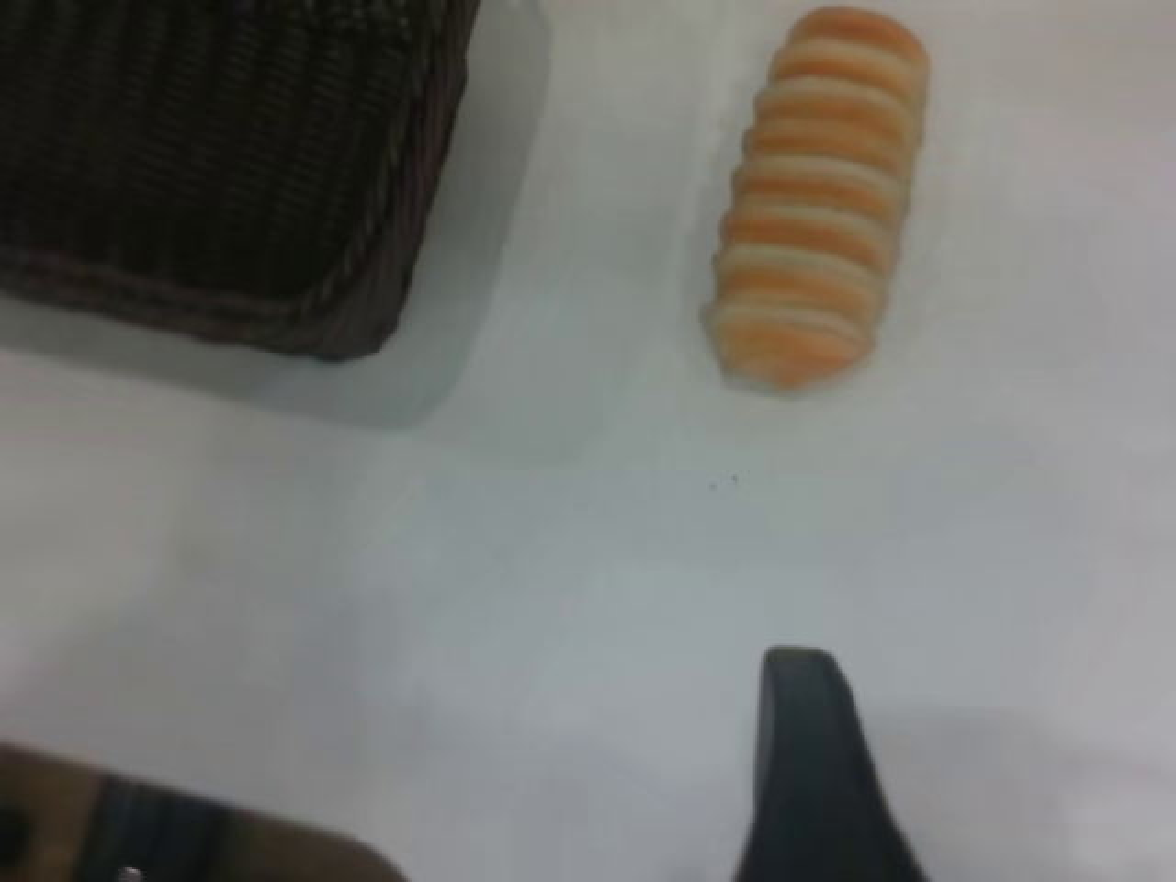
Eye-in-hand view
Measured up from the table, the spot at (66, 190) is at 22 mm.
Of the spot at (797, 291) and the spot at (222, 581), the spot at (222, 581) is lower.
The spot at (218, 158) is 21 mm above the table.
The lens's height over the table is 412 mm.
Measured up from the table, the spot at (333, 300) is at 101 mm.
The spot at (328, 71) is 21 mm above the table.
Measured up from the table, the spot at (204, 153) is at 22 mm.
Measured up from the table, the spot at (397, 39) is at 20 mm.
